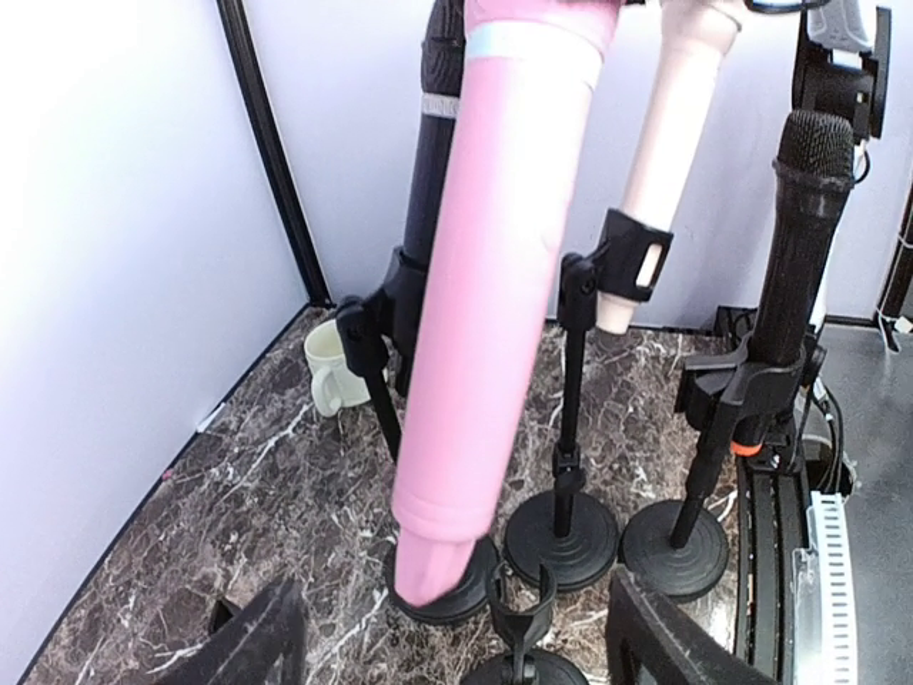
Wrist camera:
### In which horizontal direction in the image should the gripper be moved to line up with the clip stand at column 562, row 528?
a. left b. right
b.

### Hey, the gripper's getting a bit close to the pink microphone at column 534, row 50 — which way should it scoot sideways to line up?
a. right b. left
a.

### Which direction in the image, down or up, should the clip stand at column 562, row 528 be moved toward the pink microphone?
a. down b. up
b.

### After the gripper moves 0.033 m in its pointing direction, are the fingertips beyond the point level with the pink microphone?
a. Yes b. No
b.

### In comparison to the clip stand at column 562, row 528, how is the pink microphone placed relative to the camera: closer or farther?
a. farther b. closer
b.

